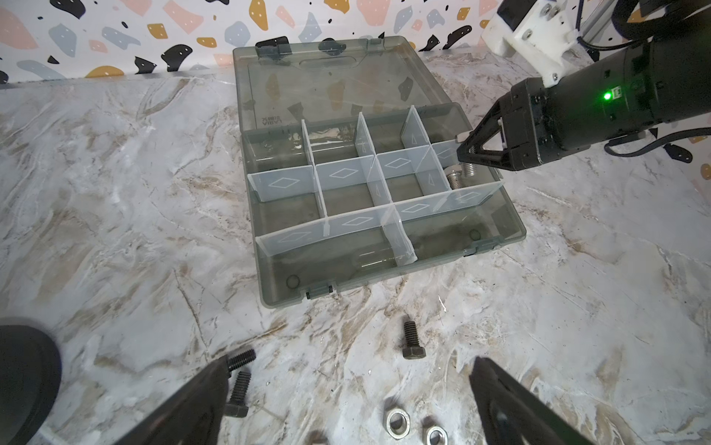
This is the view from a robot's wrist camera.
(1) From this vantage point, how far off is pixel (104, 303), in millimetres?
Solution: 258
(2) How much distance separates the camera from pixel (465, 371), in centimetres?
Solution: 27.0
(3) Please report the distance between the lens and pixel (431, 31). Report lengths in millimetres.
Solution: 467
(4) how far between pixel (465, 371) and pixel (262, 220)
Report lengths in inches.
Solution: 11.0
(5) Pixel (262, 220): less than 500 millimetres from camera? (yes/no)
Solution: Yes.
